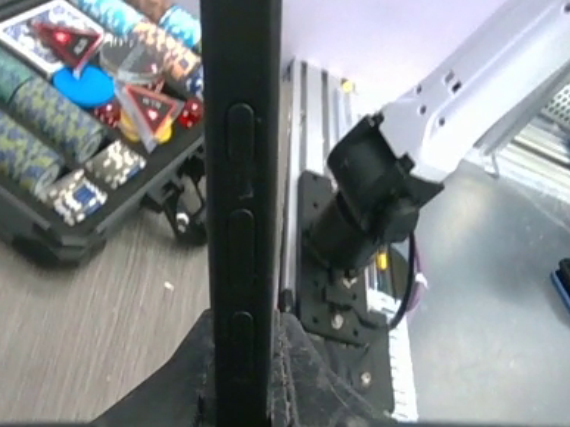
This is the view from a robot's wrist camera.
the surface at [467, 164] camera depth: 34 inches.
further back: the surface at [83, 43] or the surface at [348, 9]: The surface at [348, 9].
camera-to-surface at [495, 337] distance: 26 inches.
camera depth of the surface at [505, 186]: 34 inches.
